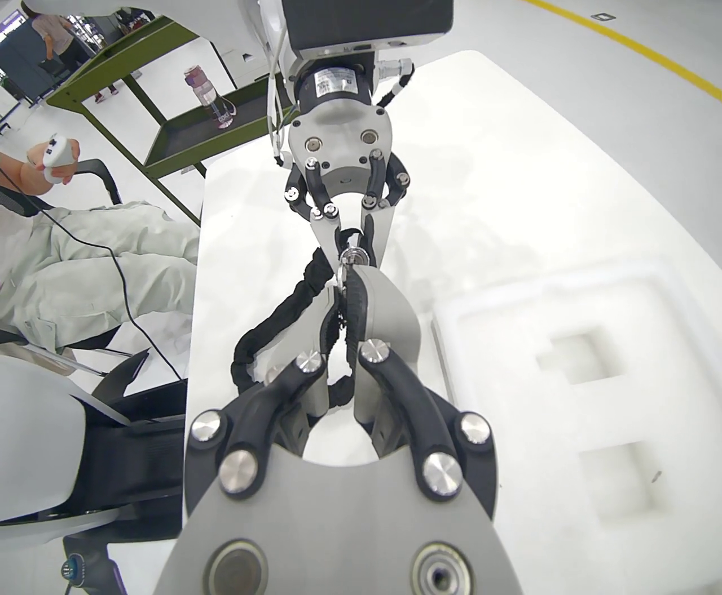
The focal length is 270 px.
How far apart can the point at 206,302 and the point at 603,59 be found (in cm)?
216.6

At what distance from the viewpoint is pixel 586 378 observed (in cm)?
20.2

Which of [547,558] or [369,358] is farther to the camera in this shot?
[547,558]

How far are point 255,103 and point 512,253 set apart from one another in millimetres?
1191

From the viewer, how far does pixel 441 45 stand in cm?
169.0

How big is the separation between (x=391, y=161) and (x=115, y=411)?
0.786 meters

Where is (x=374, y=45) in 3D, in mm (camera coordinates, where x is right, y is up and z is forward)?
(10, 105, 111)

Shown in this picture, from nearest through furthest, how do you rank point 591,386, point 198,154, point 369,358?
point 369,358, point 591,386, point 198,154

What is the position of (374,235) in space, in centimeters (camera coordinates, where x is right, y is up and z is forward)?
(1.6, 3.5, 18.2)

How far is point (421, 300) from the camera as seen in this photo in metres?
0.305

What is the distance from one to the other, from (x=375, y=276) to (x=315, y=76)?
6.73 inches

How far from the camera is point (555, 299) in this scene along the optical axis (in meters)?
0.227

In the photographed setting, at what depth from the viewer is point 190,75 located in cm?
87.0

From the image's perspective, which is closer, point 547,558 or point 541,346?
point 547,558

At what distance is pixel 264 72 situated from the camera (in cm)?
157.0

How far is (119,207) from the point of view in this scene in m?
0.718

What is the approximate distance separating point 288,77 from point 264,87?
1120 mm

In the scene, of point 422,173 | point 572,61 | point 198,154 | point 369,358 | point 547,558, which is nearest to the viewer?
point 369,358

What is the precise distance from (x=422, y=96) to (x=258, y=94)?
0.923 meters

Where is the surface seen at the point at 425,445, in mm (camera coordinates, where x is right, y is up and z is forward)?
(17, -37, 62)

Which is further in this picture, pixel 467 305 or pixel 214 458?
pixel 467 305

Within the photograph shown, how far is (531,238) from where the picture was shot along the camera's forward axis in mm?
298

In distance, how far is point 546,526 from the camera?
0.168 meters
